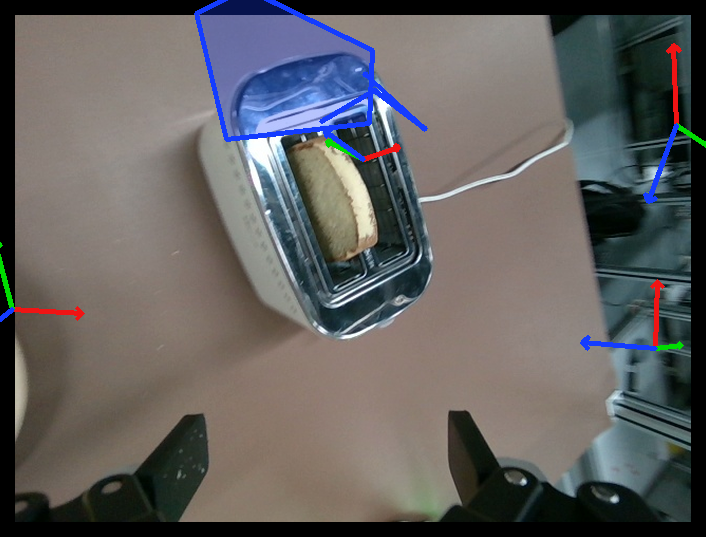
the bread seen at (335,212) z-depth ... 339 mm
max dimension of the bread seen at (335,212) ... 100 mm
